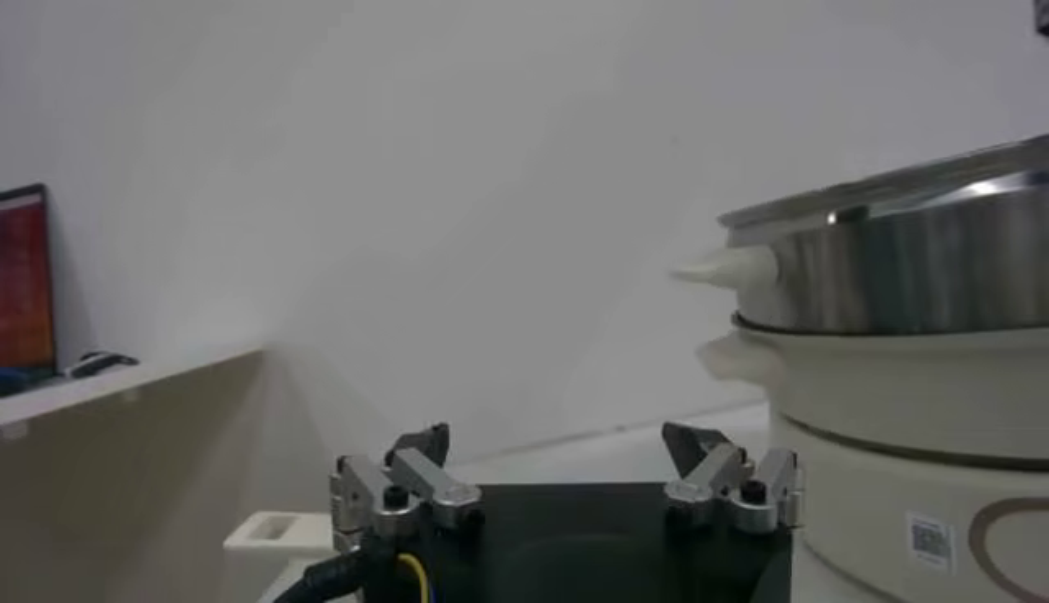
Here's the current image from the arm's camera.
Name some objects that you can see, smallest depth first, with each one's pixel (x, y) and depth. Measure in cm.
1. white electric steamer pot: [894, 326]; 23.8 cm
2. white plastic handle: [753, 266]; 29.4 cm
3. white plastic handle: [733, 356]; 32.5 cm
4. white plastic handle: [264, 533]; 34.7 cm

